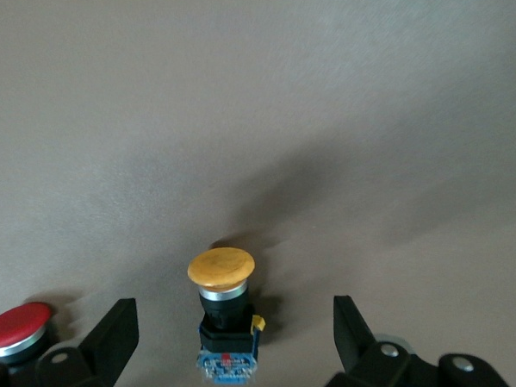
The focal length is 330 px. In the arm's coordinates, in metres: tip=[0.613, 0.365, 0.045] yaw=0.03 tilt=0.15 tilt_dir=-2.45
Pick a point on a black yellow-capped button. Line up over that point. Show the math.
Black yellow-capped button: pixel (220, 268)
Spot straight below the gripper: (243, 278)
Gap right in the picture ~ -0.014 m
Gap up in the picture ~ 0.003 m
Picture right, in the arm's axes = (cos(yaw), sin(yaw)) = (cos(0.03), sin(0.03)) = (1.000, 0.030)
Picture up, in the arm's axes = (-sin(yaw), cos(yaw)) = (-0.030, 1.000)
Move = gap right * picture right + gap up * picture up = -0.014 * (1.000, 0.030) + 0.003 * (-0.030, 1.000) = (-0.014, 0.003) m
Goal = tip + move = (0.613, 0.365) + (-0.014, 0.003) = (0.599, 0.368) m
Length of the move = sqrt((-0.014)**2 + 0.003**2) = 0.014 m
Lined up to begin with (within 0.02 m)? 0.014 < 0.02, so yes
